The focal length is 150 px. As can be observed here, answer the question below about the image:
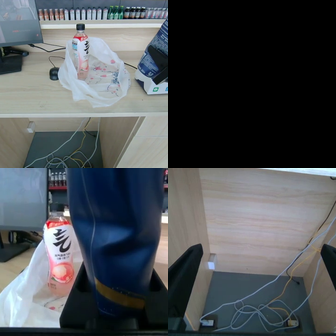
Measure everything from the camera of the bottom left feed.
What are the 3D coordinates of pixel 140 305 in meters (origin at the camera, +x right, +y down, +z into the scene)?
(0.026, 0.024, 0.066)

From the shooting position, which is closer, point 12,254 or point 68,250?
point 68,250

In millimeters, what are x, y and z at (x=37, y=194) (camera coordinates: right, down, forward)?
(-179, -225, 615)

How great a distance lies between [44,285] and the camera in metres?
0.389

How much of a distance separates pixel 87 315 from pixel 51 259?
30.1cm

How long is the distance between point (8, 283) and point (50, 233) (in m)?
0.238

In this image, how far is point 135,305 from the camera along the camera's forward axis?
0.213 feet

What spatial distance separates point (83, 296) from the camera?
0.079m

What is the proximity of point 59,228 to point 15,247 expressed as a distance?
0.497 m

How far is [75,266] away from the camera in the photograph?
0.444 meters

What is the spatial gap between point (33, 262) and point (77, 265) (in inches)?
5.11

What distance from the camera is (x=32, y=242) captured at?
0.807 m

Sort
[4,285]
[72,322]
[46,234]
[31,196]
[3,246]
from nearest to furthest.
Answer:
1. [72,322]
2. [46,234]
3. [4,285]
4. [31,196]
5. [3,246]

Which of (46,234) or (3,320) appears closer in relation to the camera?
(3,320)

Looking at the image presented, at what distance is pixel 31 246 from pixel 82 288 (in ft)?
2.409

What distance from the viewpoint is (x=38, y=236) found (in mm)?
812

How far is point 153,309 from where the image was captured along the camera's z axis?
0.066 m

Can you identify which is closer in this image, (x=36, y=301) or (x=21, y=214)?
(x=36, y=301)

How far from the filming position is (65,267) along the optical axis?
0.366 metres

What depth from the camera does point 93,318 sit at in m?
0.067

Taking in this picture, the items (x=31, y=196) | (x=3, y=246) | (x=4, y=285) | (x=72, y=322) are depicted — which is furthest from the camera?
(x=3, y=246)

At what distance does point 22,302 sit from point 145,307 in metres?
0.272

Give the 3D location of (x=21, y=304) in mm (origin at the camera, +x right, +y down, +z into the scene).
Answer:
(-111, 95, 286)
